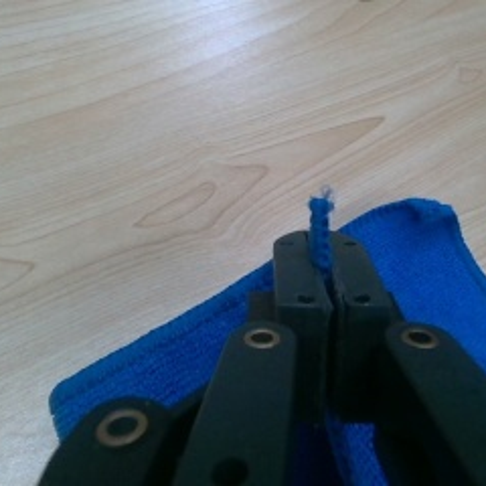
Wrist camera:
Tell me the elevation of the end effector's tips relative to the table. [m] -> 0.053
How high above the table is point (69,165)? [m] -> 0.000
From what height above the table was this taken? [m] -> 0.152
